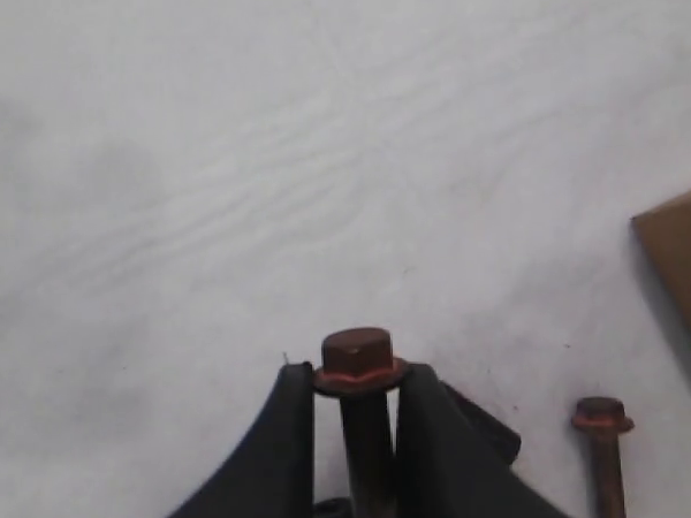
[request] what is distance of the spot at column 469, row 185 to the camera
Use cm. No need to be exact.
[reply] 20 centimeters
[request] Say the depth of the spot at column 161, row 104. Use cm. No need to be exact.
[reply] 20 centimeters
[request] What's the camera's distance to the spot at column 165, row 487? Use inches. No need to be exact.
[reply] 8 inches
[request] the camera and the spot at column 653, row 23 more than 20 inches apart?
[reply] No
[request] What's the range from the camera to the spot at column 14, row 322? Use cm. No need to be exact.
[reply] 20 centimeters
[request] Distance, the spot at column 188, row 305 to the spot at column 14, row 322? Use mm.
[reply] 60 millimeters
